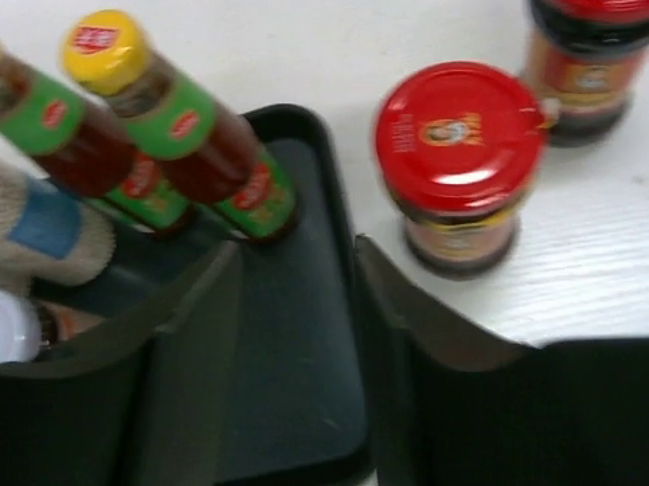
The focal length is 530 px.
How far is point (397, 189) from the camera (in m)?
0.21
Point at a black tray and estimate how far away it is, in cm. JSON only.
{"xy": [297, 443], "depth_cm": 30.2}
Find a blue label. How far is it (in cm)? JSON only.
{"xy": [49, 226], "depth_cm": 32.3}
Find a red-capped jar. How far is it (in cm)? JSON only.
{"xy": [461, 132], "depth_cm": 20.4}
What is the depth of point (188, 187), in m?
0.27
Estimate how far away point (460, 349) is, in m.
0.07
